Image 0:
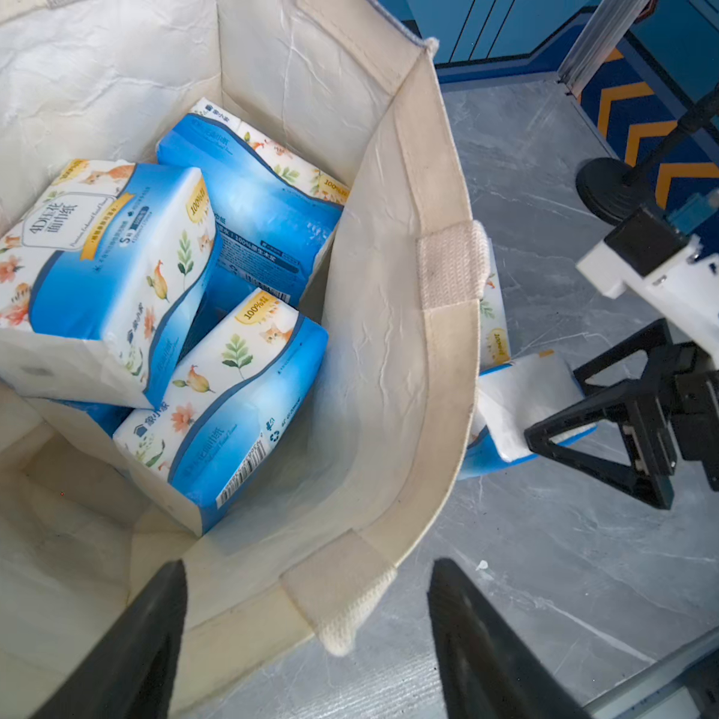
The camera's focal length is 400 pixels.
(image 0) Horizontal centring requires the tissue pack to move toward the right.
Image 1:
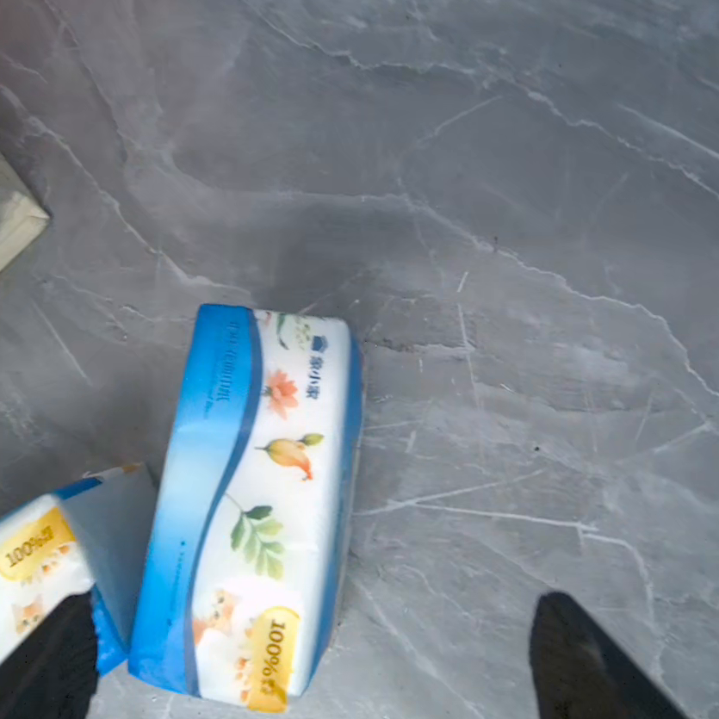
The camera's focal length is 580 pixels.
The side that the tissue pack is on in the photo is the left.
